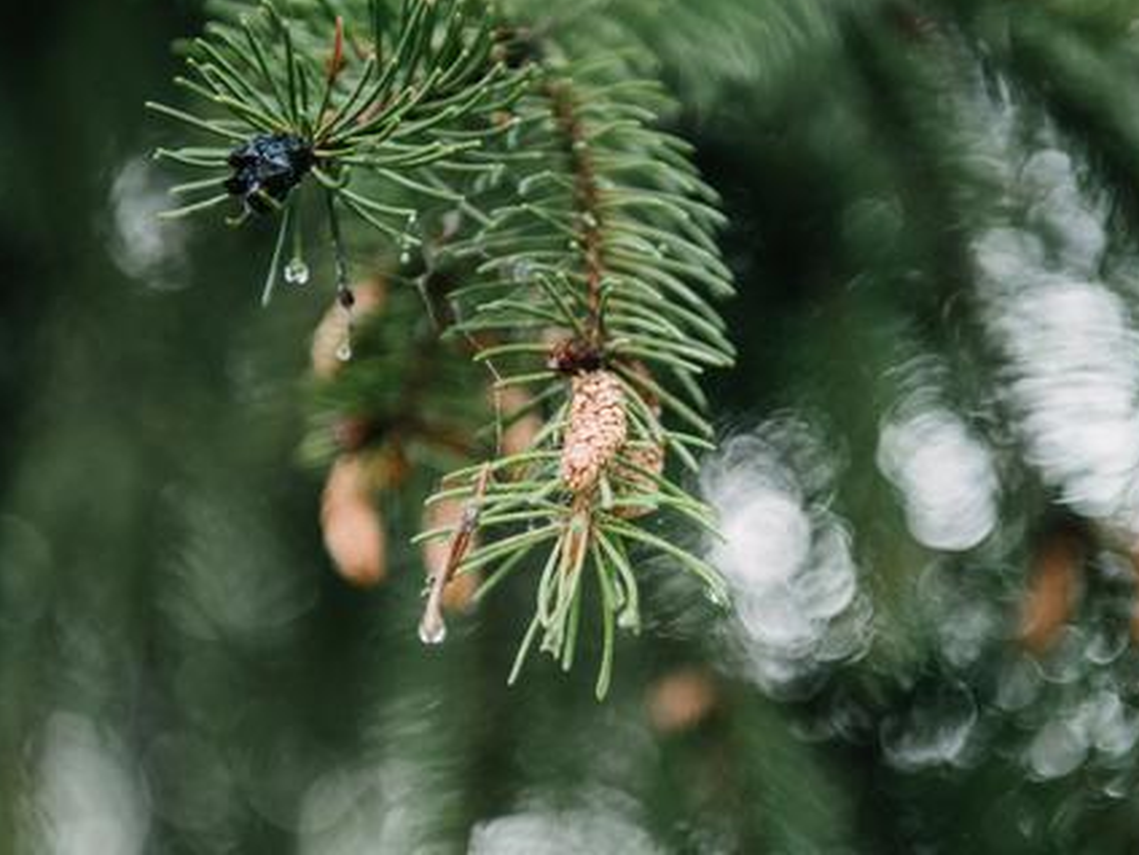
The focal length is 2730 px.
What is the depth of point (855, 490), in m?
0.572
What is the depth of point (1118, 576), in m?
0.569
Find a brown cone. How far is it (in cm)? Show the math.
Location: (353, 522)
Opposite edges: (339, 455), (363, 584)
Size in pixels = √((363 - 339)² + (584 - 455)²) = 131 px
Real size ≈ 2.3 cm
Distance from the camera = focal length × real size / size in pixels = 2730 × 2.3 / 131 = 47.9 cm
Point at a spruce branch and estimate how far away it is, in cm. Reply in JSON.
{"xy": [503, 243], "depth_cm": 44.6}
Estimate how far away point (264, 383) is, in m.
0.611
